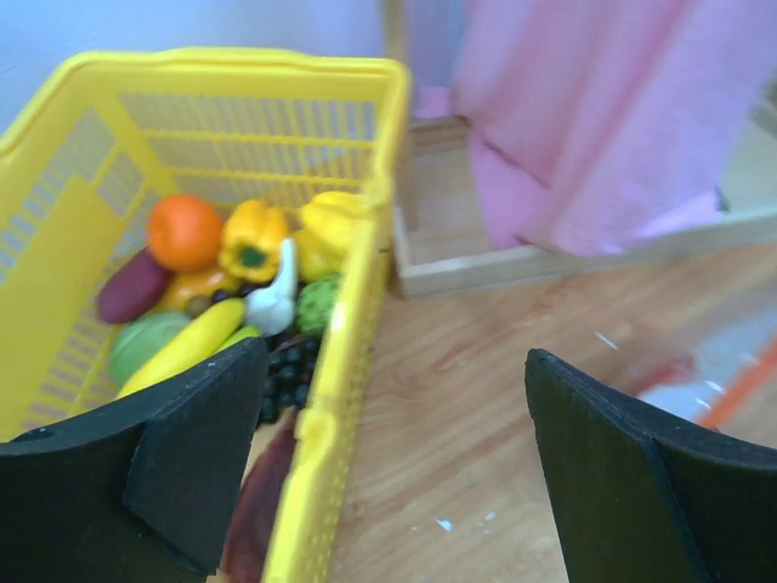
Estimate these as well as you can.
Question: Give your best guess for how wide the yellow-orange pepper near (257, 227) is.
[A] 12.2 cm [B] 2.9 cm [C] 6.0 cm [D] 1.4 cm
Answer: [C]

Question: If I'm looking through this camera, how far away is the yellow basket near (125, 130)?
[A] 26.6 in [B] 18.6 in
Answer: [B]

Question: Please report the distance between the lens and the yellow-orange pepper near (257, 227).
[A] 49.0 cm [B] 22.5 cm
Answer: [A]

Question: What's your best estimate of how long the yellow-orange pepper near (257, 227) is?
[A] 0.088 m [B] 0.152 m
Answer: [A]

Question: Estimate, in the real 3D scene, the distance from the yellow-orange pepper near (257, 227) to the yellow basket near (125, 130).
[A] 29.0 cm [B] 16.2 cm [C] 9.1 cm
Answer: [B]

